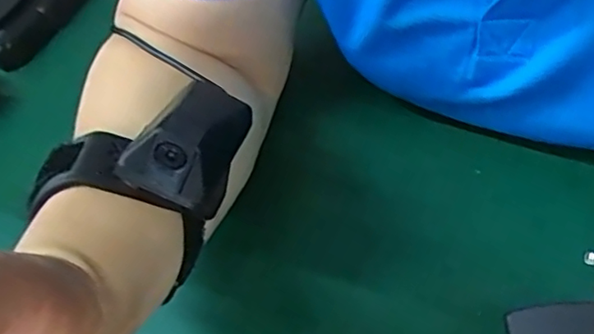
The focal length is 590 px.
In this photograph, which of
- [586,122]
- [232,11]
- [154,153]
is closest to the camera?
[154,153]

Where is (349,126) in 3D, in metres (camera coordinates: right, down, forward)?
(0.035, -0.026, 0.379)

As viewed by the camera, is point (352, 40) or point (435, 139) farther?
point (435, 139)

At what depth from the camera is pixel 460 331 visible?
0.278 m

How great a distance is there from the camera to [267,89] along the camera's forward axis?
1.171 ft

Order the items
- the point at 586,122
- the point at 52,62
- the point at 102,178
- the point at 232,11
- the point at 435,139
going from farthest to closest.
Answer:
the point at 52,62 → the point at 435,139 → the point at 232,11 → the point at 586,122 → the point at 102,178

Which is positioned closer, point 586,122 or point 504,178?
point 586,122

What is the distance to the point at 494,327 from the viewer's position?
273 mm

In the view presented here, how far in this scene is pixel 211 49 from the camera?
0.329 m

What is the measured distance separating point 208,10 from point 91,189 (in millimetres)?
129

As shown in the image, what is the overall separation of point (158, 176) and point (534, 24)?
176mm

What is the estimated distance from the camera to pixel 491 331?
0.272m

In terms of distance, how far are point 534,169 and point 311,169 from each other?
135 millimetres

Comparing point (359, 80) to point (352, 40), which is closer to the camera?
point (352, 40)

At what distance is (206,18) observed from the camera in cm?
32.7

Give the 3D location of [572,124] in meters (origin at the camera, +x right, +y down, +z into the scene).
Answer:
(0.144, -0.023, 0.289)

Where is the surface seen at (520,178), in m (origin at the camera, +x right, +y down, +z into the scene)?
(0.132, 0.006, 0.330)

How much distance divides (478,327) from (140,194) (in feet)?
0.547

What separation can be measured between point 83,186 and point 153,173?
34 mm

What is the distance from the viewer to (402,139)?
37.1 centimetres

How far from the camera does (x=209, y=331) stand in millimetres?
305

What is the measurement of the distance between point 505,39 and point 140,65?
17.7 centimetres

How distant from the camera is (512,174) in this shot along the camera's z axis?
335 mm
